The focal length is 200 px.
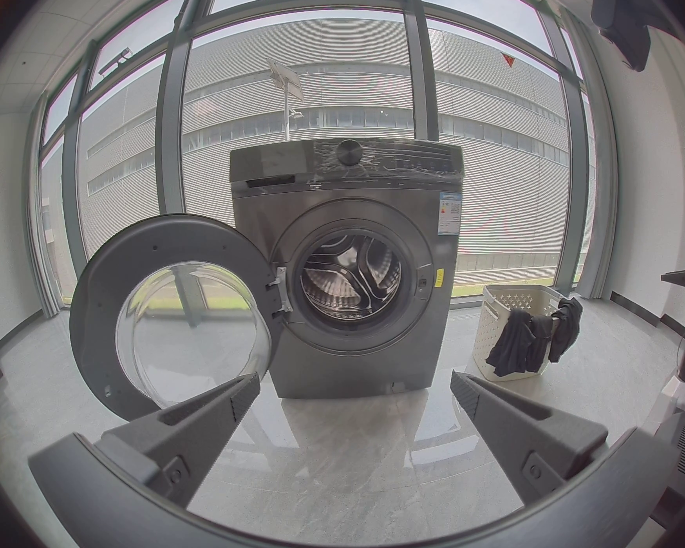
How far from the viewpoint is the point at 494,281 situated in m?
1.283

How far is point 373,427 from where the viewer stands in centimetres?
57.9

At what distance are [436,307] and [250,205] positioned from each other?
0.576 metres

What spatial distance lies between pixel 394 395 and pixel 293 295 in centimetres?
54.1

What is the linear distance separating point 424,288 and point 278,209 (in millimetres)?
438

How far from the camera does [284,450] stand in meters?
0.505

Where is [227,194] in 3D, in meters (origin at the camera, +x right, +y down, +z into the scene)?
(-0.660, -0.450, 1.035)

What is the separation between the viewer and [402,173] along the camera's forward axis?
0.431 metres

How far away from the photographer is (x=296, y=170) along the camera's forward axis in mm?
425

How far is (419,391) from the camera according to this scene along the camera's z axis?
696mm

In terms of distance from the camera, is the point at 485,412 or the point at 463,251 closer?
the point at 485,412

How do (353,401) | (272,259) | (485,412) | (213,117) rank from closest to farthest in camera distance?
1. (485,412)
2. (272,259)
3. (353,401)
4. (213,117)

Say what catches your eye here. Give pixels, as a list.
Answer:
- machine (351, 264)

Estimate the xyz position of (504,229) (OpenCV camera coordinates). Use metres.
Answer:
(1.113, -0.307, 1.146)

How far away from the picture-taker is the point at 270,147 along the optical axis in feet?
1.365

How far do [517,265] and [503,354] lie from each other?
1097 mm

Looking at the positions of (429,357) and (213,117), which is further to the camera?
(213,117)

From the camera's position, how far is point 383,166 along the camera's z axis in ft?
1.399
